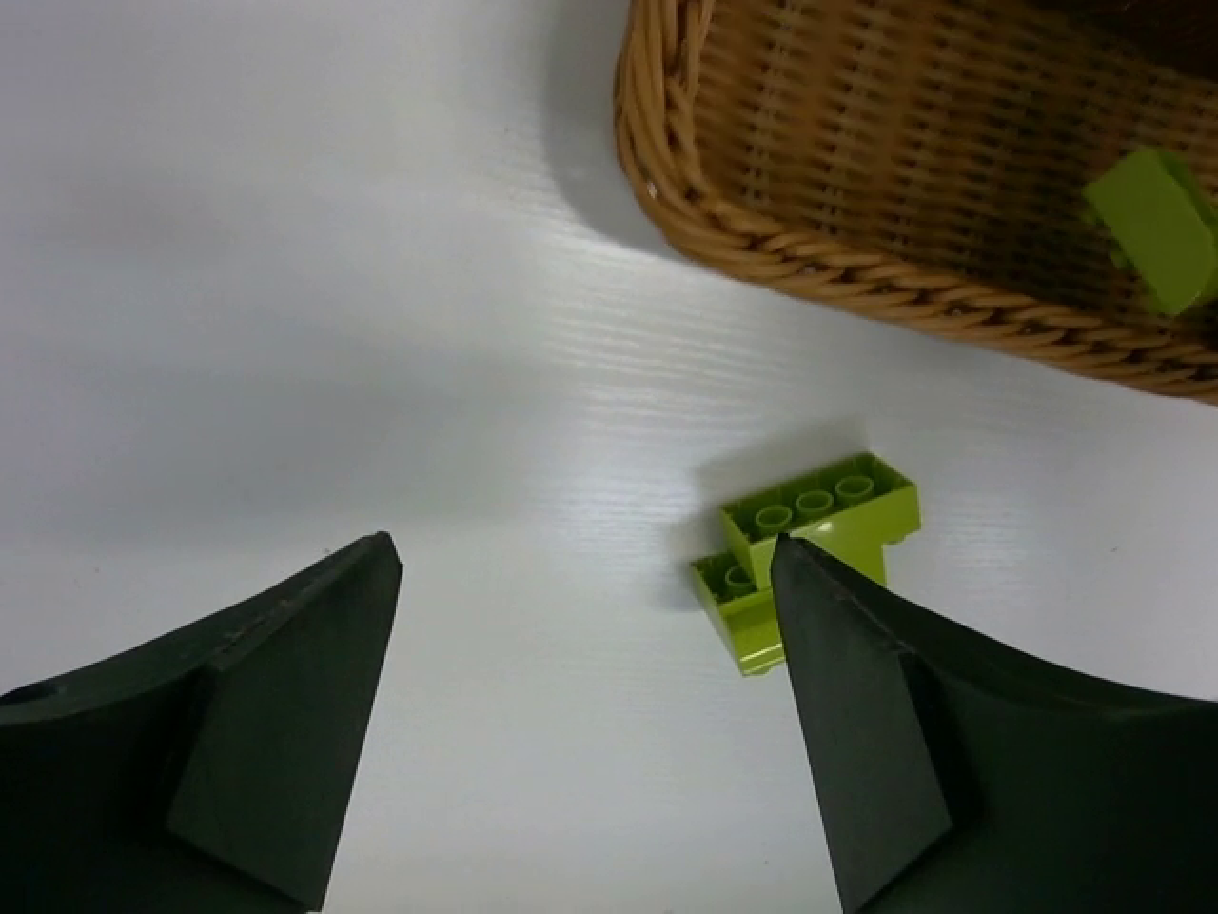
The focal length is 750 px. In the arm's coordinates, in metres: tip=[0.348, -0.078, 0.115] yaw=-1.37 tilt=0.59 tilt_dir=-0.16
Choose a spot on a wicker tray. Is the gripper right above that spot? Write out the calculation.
Wicker tray: at (882, 160)
Going straight down, the gripper lands at: (519, 413)
Error right in the picture ≈ 0.117 m
Error up in the picture ≈ 0.078 m
Picture right, in the arm's axes = (cos(yaw), sin(yaw)) = (cos(-1.37), sin(-1.37)) = (0.199, -0.980)
Picture up, in the arm's axes = (-sin(yaw), cos(yaw)) = (0.980, 0.199)
Move = error right × picture right + error up × picture up = 0.117 × (0.199, -0.980) + 0.078 × (0.980, 0.199) = (0.100, -0.099) m
Target = tip + move = (0.348, -0.078) + (0.100, -0.099) = (0.448, -0.177) m
Distance to move = √(0.100² + (-0.099)²) = 0.141 m
Lined up (within 0.02 m)? 0.141 ≥ 0.02, so no
